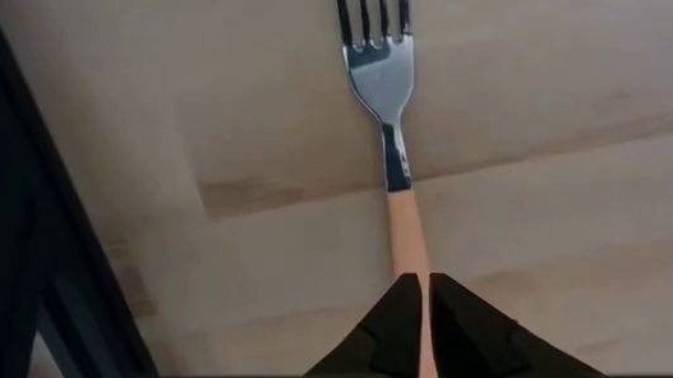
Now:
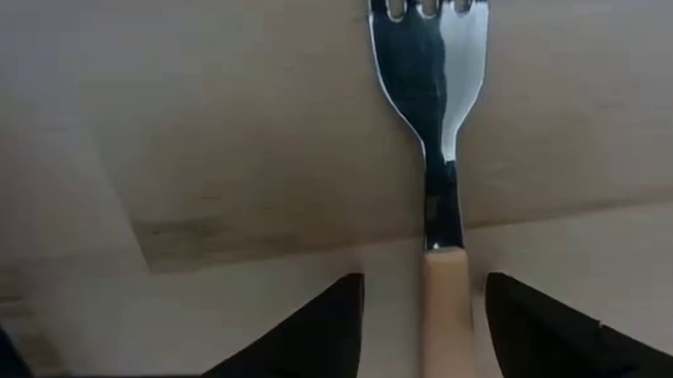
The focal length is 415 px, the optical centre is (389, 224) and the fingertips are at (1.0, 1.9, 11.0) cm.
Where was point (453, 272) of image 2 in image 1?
[406, 204]
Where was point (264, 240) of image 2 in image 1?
[283, 192]
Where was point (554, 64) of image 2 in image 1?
[458, 71]
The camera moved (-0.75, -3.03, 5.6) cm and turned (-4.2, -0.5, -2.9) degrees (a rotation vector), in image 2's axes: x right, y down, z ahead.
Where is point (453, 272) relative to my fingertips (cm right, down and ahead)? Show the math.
Same point in image 1: (406, 204)
Lens distortion: small
With the camera's turn undone = (406, 204) rotated by (4.2, 0.5, 2.9) degrees = (412, 174)
Disparity in y = 174 - 272 = -98 px
Pixels from centre = 174 - 224 = -50 px
Depth = (focal length · move down - pixels from centre · move ahead) / disparity = (415 · (-3.03) - (-50) · 5.6) / (-98) = (-1257.45 - (-280)) / (-98) = -977.45 / (-98) = 10.0 cm
Right of the camera = (x - centre x) · depth / focal length = (453 - 389) · 10.0 / 415 = 1.5 cm
Down from the camera = (y - centre y) · depth / focal length = (272 - 224) · 10.0 / 415 = 1.2 cm
From the fingertips = (right, down, depth) - fingertips = (1.5, 1.2, 10.0) - (1.0, 1.9, 11.0) = (0.5, -0.7, -1.0) cm
Between the fingers? maybe
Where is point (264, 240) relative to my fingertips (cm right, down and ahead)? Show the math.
Same point in image 1: (283, 192)
Lens distortion: small
With the camera's turn undone = (283, 192) rotated by (4.2, 0.5, 2.9) degrees = (288, 156)
Disparity in y = 156 - 240 = -84 px
Pixels from centre = 156 - 224 = -68 px
Depth = (focal length · move down - pixels from centre · move ahead) / disparity = (415 · (-3.03) - (-68) · 5.6) / (-84) = (-1257.45 - (-380.8)) / (-84) = -876.65 / (-84) = 10.4 cm
Right of the camera = (x - centre x) · depth / focal length = (264 - 389) · 10.4 / 415 = -3.1 cm
Down from the camera = (y - centre y) · depth / focal length = (240 - 224) · 10.4 / 415 = 0.4 cm
From the fingertips = (right, down, depth) - fingertips = (-3.1, 0.4, 10.4) - (1.0, 1.9, 11.0) = (-4.1, -1.5, -0.6) cm
Between the fingers? maybe
